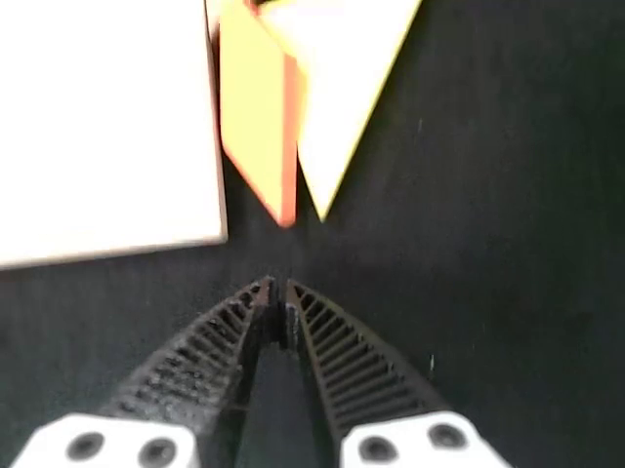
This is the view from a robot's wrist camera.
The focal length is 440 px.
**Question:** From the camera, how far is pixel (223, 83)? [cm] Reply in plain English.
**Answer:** Seen from the camera, pixel (223, 83) lies at a depth of 14.8 centimeters.

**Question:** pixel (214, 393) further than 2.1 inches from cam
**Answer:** Yes.

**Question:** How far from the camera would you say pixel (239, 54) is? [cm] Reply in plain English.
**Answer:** Pixel (239, 54) is at a depth of 14.2 centimeters.

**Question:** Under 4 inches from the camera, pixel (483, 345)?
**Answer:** No.

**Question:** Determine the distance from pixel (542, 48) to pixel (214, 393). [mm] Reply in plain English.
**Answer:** Pixel (542, 48) and pixel (214, 393) sit about 151 millimeters from each other.

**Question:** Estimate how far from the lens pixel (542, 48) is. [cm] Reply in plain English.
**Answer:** The distance from the camera to pixel (542, 48) is 15.2 centimeters.

